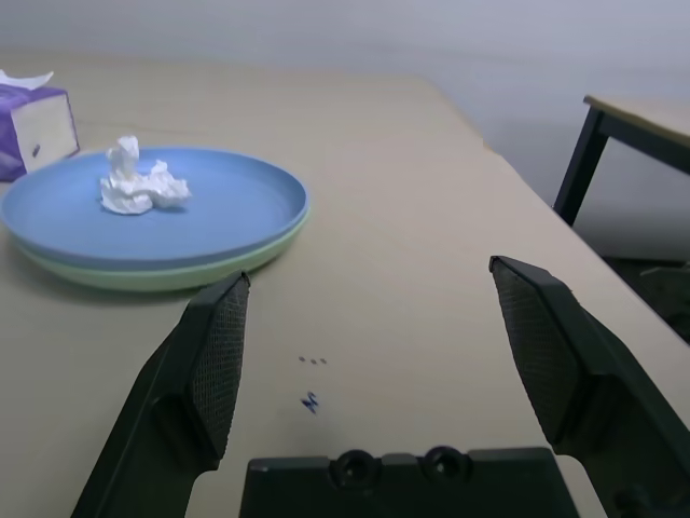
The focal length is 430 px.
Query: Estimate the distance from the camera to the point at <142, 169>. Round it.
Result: 35 centimetres
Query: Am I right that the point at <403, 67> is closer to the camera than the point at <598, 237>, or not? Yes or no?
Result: Yes
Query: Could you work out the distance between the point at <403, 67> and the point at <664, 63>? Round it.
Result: 66 centimetres
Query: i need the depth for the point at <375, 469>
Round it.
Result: 6 centimetres
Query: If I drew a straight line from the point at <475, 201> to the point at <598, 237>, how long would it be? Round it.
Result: 113 centimetres
